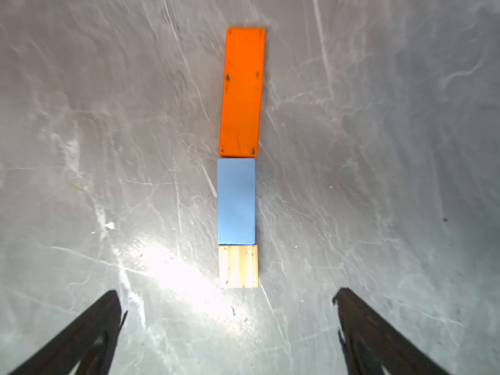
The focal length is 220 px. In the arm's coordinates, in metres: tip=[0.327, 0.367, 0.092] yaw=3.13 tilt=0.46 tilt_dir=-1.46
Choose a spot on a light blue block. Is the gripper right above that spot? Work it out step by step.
Light blue block: pixel (234, 169)
Going straight down, the gripper lands at: (236, 249)
Gap right in the image ≈ -0.002 m
Gap up in the image ≈ 0.056 m
Image right, in the arm's axes = (cos(yaw), sin(yaw)) = (cos(3.13), sin(3.13)) = (-1.000, 0.012)
Image up, in the arm's axes = (-sin(yaw), cos(yaw)) = (-0.012, -1.000)
Move = gap right * image right + gap up * image up = -0.002 * (-1.000, 0.012) + 0.056 * (-0.012, -1.000) = (0.001, -0.056) m
Goal = tip + move = (0.327, 0.367) + (0.001, -0.056) = (0.328, 0.311) m
Distance to move = sqrt(0.001^2 + (-0.056)^2) = 0.056 m
Lined up (within 0.02 m)? 0.056 >= 0.02, so no
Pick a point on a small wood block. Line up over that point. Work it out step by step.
Small wood block: pixel (237, 257)
Going straight down, the gripper lands at: (236, 249)
Gap right in the image ≈ 0.001 m
Gap up in the image ≈ -0.006 m
Image right, in the arm's axes = (cos(yaw), sin(yaw)) = (cos(3.13), sin(3.13)) = (-1.000, 0.012)
Image up, in the arm's axes = (-sin(yaw), cos(yaw)) = (-0.012, -1.000)
Move = gap right * image right + gap up * image up = 0.001 * (-1.000, 0.012) + (-0.006) * (-0.012, -1.000) = (-0.001, 0.006) m
Goal = tip + move = (0.327, 0.367) + (-0.001, 0.006) = (0.326, 0.373) m
Distance to move = sqrt((-0.001)^2 + 0.006^2) = 0.006 m
Lined up already (within 0.02 m)? 0.006 < 0.02, so yes
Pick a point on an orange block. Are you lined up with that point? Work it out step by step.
Orange block: pixel (246, 39)
Going straight down, the gripper lands at: (236, 249)
Gap right in the image ≈ 0.005 m
Gap up in the image ≈ 0.144 m
Image right, in the arm's axes = (cos(yaw), sin(yaw)) = (cos(3.13), sin(3.13)) = (-1.000, 0.012)
Image up, in the arm's axes = (-sin(yaw), cos(yaw)) = (-0.012, -1.000)
Move = gap right * image right + gap up * image up = 0.005 * (-1.000, 0.012) + 0.144 * (-0.012, -1.000) = (-0.007, -0.144) m
Goal = tip + move = (0.327, 0.367) + (-0.007, -0.144) = (0.320, 0.223) m
Distance to move = sqrt((-0.007)^2 + (-0.144)^2) = 0.144 m
Lined up (within 0.02 m)? 0.144 >= 0.02, so no
